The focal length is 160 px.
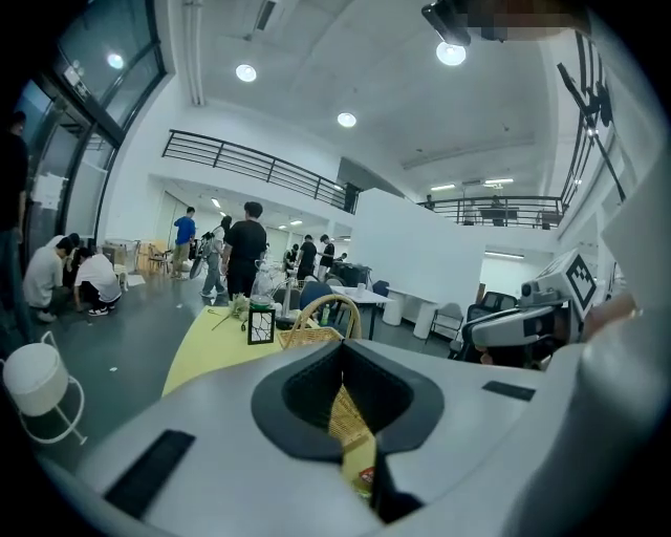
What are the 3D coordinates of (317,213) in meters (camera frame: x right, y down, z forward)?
(-0.594, -1.568, 4.595)

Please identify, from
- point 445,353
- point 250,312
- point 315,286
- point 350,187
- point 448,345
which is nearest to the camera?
point 250,312

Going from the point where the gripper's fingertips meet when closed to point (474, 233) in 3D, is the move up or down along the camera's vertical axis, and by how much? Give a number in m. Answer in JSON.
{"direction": "up", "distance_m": 0.683}

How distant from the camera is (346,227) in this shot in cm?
533.8

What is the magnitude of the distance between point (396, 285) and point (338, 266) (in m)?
1.70

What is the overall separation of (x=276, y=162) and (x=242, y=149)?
96.3 cm

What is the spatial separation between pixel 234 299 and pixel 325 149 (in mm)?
5526

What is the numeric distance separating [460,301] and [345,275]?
2.71 meters

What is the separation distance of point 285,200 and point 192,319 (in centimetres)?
348.5

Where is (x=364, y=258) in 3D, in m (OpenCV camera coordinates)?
(0.794, -0.210, 4.557)

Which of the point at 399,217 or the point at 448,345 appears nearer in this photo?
the point at 448,345

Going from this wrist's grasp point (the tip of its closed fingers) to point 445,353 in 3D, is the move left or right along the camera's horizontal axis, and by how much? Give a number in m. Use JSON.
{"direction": "right", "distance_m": 1.734}

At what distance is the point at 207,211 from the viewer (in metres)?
4.52

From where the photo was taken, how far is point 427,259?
3.14 m

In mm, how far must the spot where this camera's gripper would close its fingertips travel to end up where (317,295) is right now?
1723

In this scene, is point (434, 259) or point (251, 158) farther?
point (251, 158)

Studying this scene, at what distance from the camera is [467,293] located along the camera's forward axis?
241.9 centimetres

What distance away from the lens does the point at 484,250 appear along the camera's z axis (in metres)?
2.31

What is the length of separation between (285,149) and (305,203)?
174.1 cm

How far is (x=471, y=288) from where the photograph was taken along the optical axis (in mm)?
2382

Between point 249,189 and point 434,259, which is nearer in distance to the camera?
point 434,259

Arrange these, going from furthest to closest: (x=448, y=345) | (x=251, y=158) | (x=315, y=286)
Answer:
(x=251, y=158)
(x=448, y=345)
(x=315, y=286)

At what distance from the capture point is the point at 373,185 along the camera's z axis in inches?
230.63

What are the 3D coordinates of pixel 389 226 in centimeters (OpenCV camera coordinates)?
(138.9, -105.3, 402.0)

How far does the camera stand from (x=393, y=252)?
150.38 inches

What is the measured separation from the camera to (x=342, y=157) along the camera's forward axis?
196.04 inches

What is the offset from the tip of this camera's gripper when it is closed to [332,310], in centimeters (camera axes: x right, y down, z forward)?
(-5.5, 46.3, 165.6)
